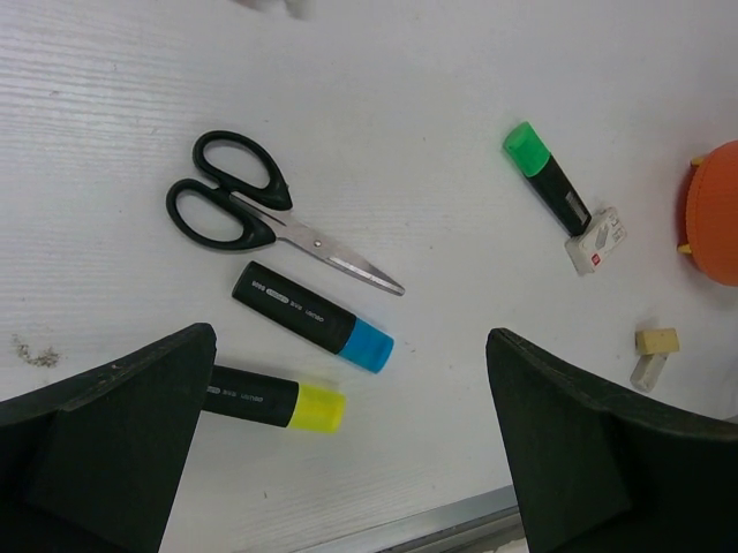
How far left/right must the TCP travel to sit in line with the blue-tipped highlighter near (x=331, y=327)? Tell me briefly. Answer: 0.6 in left, more or less.
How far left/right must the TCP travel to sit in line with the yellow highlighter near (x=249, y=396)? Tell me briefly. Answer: 2.3 in left, more or less.
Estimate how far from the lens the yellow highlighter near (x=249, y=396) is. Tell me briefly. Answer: Somewhere near 9.9 in.
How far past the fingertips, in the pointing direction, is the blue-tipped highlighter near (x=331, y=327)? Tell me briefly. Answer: Around 2.7 in forward.
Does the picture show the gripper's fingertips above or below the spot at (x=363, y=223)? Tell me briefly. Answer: The gripper's fingertips appear below the spot at (x=363, y=223) in the picture.
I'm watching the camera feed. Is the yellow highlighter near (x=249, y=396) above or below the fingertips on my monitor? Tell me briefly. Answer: The yellow highlighter near (x=249, y=396) appears below the fingertips in the image.
